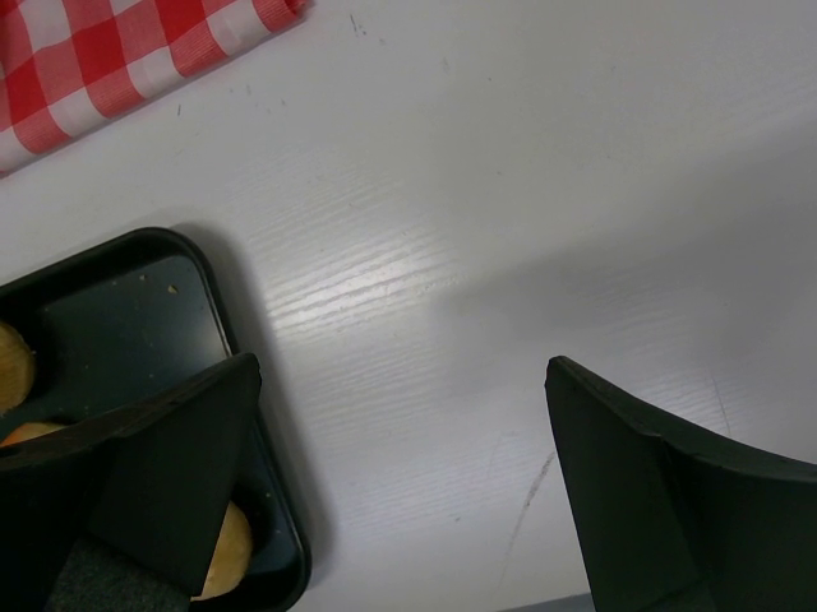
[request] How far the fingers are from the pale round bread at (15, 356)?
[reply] From the fingertips, the distance to the pale round bread at (15, 356) comes to 297 mm.
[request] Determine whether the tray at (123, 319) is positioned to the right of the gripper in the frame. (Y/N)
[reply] N
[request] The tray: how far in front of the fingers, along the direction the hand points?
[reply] Along the gripper's pointing direction, the tray lies ahead of the fingertips by 111 mm.
